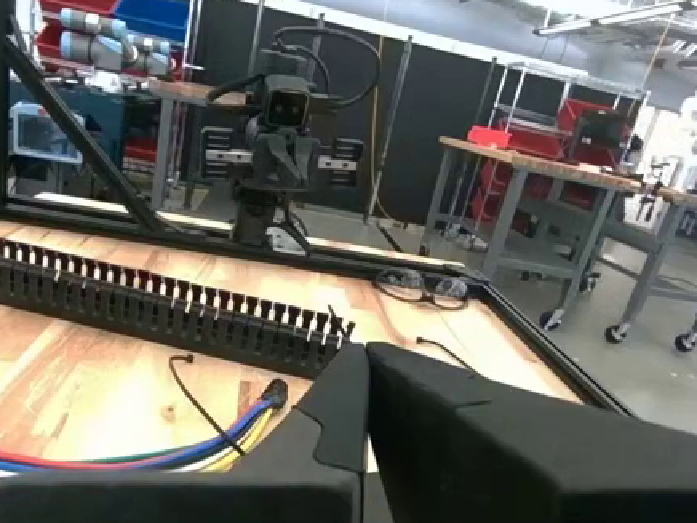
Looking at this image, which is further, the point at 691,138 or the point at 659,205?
the point at 659,205

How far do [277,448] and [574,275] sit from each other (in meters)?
3.631

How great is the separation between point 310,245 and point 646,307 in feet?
13.789

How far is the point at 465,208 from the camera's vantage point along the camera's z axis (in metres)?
4.475

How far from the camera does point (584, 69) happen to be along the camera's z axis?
5.173 meters

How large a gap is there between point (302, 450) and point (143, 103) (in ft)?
9.594

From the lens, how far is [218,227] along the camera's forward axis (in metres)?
0.798

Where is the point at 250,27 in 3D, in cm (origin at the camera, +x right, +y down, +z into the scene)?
(-87.3, -205.7, 455.0)

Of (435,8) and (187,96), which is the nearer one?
(187,96)

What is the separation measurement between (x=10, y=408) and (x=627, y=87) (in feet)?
19.577

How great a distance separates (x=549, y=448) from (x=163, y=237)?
72.7cm

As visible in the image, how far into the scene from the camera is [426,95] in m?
4.826

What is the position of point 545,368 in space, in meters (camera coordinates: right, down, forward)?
(0.230, 0.126, 0.619)

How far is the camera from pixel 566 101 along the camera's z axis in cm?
493.8

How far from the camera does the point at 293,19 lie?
15.168ft

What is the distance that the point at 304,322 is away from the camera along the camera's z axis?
499 mm

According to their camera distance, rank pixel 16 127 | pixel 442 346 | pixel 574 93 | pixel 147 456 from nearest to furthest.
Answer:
pixel 147 456
pixel 442 346
pixel 16 127
pixel 574 93

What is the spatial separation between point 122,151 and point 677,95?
526.6cm

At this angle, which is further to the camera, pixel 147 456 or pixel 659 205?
pixel 659 205

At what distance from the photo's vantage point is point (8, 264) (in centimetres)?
46.8

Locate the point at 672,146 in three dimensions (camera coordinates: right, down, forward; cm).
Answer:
(189.1, -67.3, 316.3)

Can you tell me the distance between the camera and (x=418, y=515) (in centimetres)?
7.3

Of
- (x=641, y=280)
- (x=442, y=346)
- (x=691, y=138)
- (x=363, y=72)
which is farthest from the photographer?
(x=363, y=72)
